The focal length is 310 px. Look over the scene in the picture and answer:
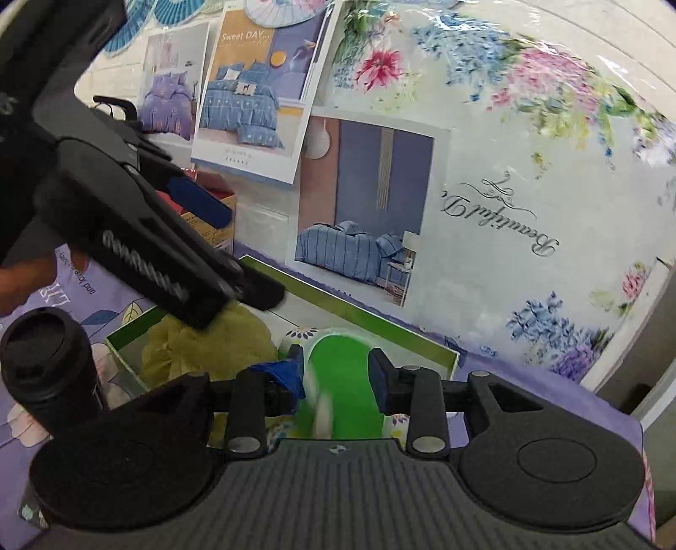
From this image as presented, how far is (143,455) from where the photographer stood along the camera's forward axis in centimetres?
4.5

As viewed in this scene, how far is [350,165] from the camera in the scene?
0.357m

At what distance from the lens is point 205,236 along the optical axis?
423 mm

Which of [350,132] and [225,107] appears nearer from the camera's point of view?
[350,132]

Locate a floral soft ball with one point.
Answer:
(301, 334)

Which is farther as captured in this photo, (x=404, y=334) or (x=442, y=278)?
(x=442, y=278)

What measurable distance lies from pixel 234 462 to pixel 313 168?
38.1 cm

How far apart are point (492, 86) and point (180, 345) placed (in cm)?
38.7

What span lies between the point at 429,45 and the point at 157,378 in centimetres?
42.5

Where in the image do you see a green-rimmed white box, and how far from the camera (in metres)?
[338, 302], 0.344 metres

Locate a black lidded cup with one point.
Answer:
(47, 368)

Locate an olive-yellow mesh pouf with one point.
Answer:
(211, 347)

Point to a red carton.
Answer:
(224,234)

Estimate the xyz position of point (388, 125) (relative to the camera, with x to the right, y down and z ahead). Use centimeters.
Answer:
(5.3, -15.8, 30.3)

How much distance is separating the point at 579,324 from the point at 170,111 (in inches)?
28.15

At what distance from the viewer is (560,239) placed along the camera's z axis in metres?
0.291

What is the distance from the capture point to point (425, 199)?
0.323 m

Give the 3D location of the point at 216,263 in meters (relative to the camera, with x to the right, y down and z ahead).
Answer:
(-0.049, -0.005, 0.120)

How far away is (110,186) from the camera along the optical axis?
0.279 feet

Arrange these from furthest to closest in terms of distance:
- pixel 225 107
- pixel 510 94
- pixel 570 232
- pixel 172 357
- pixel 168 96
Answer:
pixel 168 96, pixel 225 107, pixel 570 232, pixel 510 94, pixel 172 357

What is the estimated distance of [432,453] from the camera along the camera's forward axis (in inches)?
2.10

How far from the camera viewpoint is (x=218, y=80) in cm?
38.6
